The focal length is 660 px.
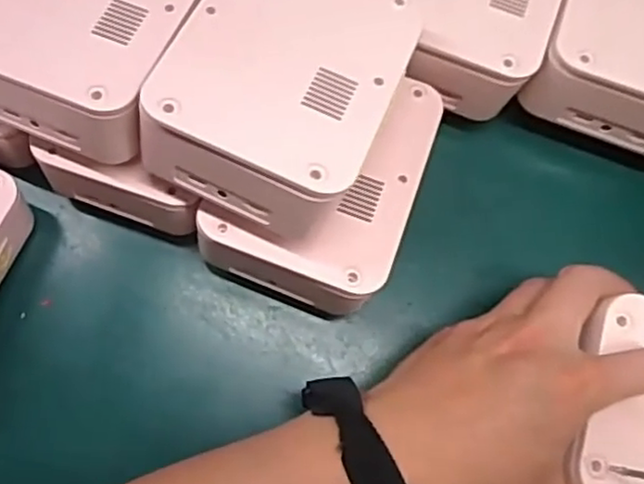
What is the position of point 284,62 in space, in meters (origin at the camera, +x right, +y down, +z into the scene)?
(-0.018, -0.080, 0.295)

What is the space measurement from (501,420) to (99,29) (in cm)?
24.4

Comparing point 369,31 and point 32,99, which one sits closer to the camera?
point 32,99

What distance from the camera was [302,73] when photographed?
294mm

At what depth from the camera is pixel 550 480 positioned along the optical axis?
0.31 metres

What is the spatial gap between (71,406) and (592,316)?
28.0cm

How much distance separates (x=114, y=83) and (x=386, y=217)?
148 millimetres

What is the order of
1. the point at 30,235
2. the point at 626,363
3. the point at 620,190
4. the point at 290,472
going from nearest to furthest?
the point at 290,472, the point at 626,363, the point at 30,235, the point at 620,190

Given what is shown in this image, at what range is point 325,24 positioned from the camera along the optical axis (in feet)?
1.03

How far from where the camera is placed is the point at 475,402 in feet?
0.98

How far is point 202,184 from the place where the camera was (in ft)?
0.98

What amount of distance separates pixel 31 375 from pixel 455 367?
0.23 metres

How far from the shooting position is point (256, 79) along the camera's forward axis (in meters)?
0.29

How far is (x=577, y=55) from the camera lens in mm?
364

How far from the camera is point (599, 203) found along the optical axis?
0.42 m

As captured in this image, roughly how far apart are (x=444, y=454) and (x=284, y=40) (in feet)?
0.63

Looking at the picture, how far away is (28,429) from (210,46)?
24.5 cm

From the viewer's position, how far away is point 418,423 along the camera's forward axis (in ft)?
0.96

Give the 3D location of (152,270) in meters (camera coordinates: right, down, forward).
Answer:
(-0.101, 0.017, 0.379)

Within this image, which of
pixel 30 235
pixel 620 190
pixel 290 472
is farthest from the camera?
pixel 620 190

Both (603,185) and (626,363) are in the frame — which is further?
(603,185)

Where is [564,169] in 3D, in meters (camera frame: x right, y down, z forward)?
(0.136, -0.043, 0.421)
